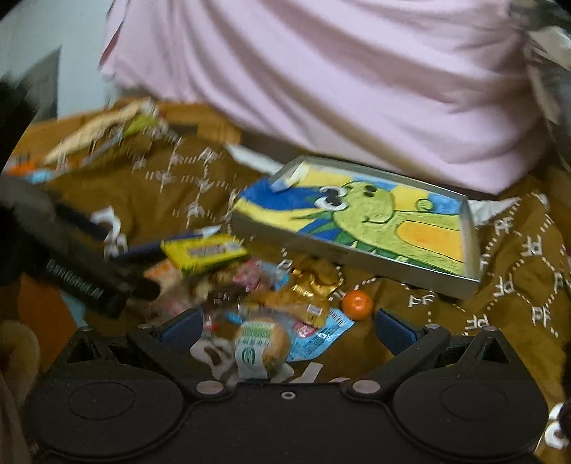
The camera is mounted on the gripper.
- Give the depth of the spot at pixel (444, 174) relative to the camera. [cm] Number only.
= 43.6
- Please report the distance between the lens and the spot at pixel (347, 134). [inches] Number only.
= 18.4
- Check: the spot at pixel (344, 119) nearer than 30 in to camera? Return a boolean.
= True
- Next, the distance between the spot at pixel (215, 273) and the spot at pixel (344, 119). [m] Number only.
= 0.360
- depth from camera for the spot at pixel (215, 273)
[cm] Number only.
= 29.2
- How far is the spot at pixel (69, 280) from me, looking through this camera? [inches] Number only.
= 4.2
